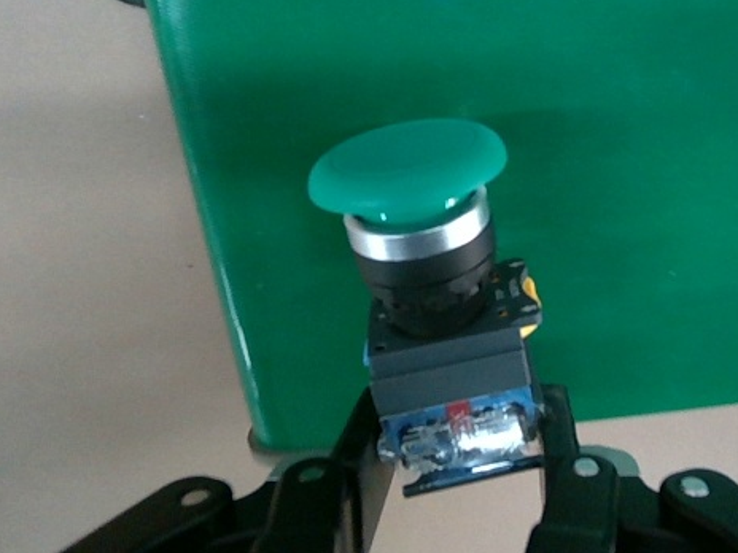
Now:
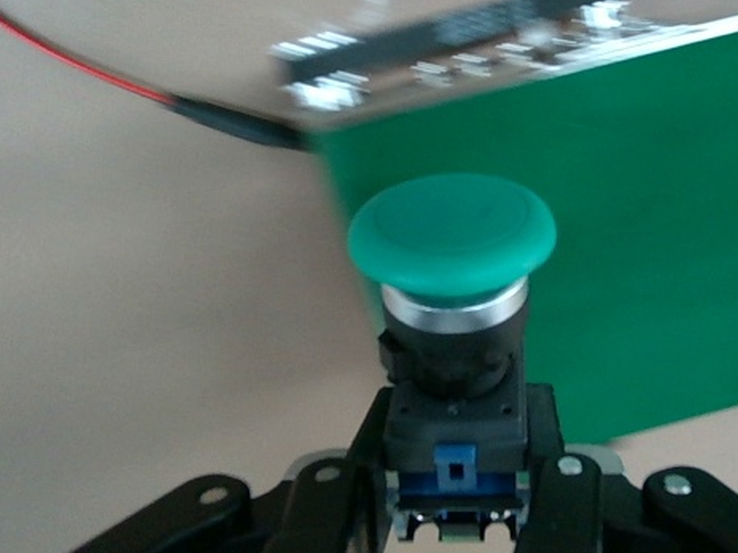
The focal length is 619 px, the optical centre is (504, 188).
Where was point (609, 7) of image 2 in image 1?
out of view
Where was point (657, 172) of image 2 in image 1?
[592, 96]
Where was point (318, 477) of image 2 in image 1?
on the gripper
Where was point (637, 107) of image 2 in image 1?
[578, 2]
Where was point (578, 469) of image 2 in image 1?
on the gripper
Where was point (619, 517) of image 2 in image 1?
on the gripper
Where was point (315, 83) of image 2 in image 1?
out of view
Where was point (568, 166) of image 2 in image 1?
[477, 65]
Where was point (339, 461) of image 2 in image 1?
on the gripper
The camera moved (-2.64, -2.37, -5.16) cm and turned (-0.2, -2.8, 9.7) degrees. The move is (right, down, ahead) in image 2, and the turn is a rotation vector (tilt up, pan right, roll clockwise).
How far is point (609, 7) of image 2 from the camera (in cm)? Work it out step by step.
Match in image 1: out of view, so can't triangulate
Estimated depth: about 22.6 cm
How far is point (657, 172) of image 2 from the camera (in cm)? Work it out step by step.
Match in image 1: (592, 96)
Lens distortion: small
Corrected for the turn = (592, 96) rotated by (0.2, 2.8, -9.7) degrees = (606, 77)
Disparity in y = 77 - 172 = -95 px
Pixels from centre = 77 - 188 = -111 px
Depth = (focal length * move down - pixels from centre * move ahead) / disparity = (619 * (-2.37) - (-111) * (-5.16)) / (-95) = (-1467.03 - 572.76) / (-95) = -2039.79 / (-95) = 21.5 cm
